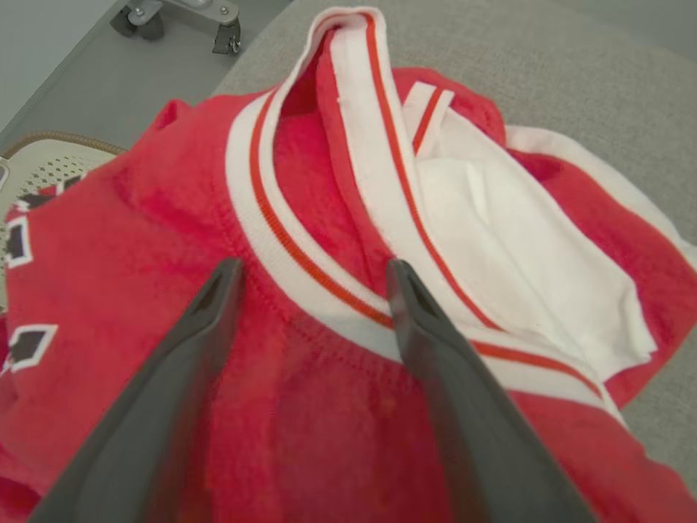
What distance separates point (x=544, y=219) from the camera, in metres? 0.134
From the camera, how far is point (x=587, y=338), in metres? 0.130
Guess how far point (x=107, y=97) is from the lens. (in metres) 0.602
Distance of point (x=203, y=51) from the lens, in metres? 0.671
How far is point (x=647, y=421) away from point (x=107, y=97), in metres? 0.817
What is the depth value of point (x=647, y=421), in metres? 0.146
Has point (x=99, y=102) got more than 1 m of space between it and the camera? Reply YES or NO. NO
